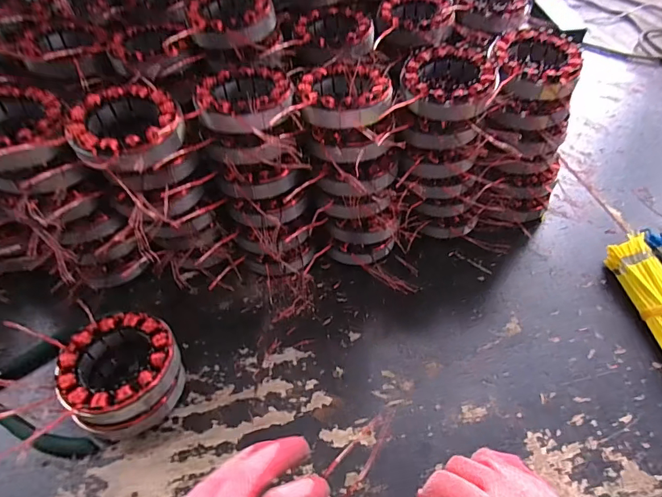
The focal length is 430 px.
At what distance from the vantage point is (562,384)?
377mm

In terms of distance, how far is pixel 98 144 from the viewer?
0.339m

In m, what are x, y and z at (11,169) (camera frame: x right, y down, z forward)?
(-0.247, -0.061, 0.347)

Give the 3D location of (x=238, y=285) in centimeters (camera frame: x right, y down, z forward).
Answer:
(-10.0, 4.0, 47.4)

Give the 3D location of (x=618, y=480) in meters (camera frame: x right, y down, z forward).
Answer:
(0.227, 0.183, 0.321)

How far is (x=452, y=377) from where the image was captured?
38.8cm

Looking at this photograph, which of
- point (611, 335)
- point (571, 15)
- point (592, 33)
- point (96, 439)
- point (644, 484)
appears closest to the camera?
point (644, 484)

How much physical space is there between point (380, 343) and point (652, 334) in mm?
265

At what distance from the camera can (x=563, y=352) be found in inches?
15.69

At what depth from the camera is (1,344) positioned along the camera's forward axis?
437 mm

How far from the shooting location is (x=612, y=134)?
0.608 m

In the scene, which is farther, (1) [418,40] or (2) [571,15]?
(2) [571,15]

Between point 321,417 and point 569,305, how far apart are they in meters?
0.279

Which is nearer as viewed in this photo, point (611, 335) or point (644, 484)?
point (644, 484)

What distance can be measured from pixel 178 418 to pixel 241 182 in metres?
0.214

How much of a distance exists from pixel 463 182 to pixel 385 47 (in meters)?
0.190

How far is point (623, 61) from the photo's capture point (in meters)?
0.752

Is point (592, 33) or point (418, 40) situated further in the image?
point (592, 33)

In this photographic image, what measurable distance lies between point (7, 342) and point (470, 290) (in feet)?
1.548

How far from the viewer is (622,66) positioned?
2.410ft

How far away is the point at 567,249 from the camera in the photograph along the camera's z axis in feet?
1.572

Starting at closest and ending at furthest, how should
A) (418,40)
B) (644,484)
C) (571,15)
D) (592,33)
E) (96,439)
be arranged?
(644,484) → (96,439) → (418,40) → (571,15) → (592,33)

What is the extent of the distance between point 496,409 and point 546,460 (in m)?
0.052
